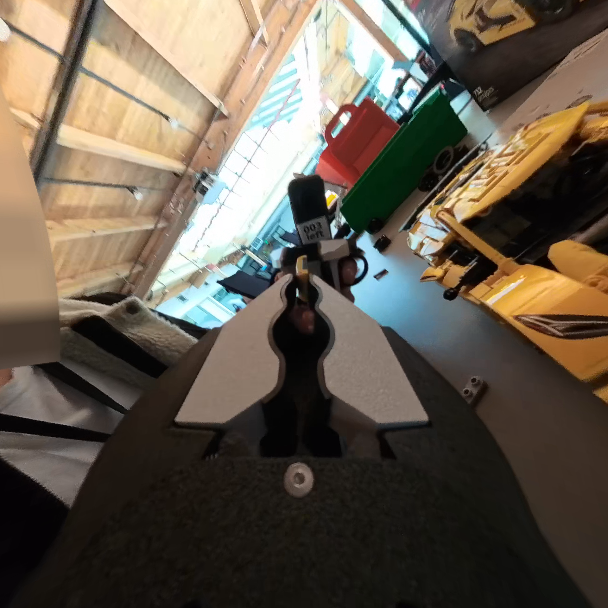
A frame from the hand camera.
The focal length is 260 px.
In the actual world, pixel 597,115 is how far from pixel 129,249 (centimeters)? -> 607.4 cm
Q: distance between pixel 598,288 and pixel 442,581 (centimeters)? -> 10.6 cm
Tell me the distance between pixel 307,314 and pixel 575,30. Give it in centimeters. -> 48.7 cm
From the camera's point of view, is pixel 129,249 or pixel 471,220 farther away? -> pixel 129,249
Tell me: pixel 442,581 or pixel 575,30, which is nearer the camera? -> pixel 442,581
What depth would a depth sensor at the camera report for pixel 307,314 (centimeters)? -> 32.1 cm
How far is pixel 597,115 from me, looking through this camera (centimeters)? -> 14.8 cm
